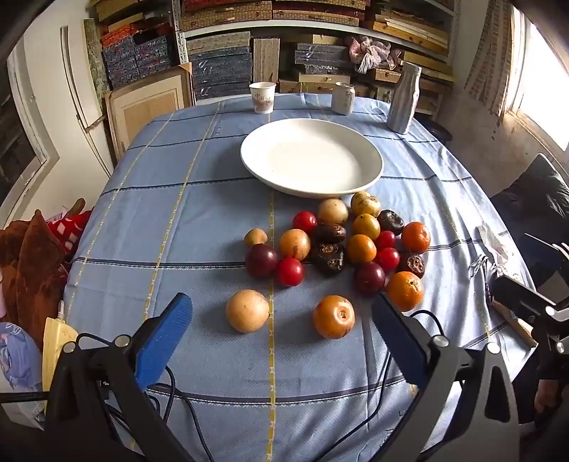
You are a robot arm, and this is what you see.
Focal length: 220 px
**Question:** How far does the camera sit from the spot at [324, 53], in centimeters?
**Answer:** Roughly 100.3 centimeters from the viewpoint.

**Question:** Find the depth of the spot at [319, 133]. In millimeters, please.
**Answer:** Depth: 439 millimeters.

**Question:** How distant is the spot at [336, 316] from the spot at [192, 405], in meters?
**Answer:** Roughly 0.180 meters.

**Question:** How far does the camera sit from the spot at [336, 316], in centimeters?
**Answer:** It's roughly 19.5 centimeters from the lens.

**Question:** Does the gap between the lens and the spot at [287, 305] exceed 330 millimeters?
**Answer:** no

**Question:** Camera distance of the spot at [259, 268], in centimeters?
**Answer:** The camera is 23.6 centimeters from the spot at [259, 268].

